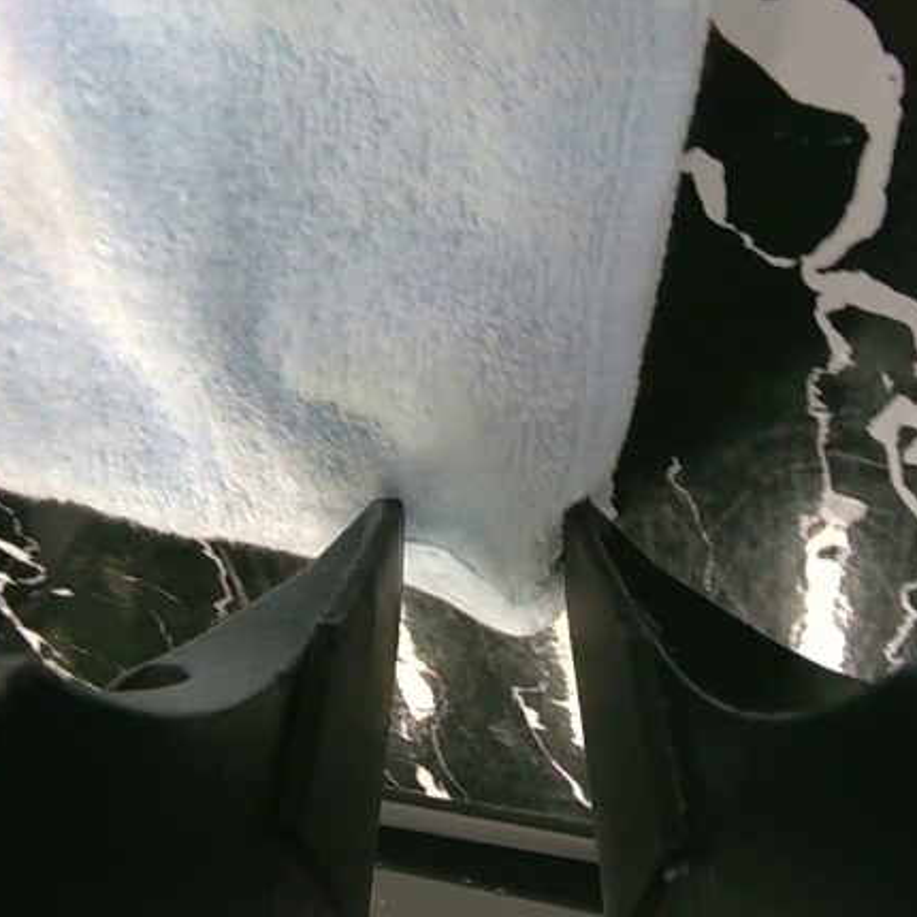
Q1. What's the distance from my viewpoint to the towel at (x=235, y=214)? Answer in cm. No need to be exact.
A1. 13 cm

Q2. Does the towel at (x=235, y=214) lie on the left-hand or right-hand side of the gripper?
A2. left

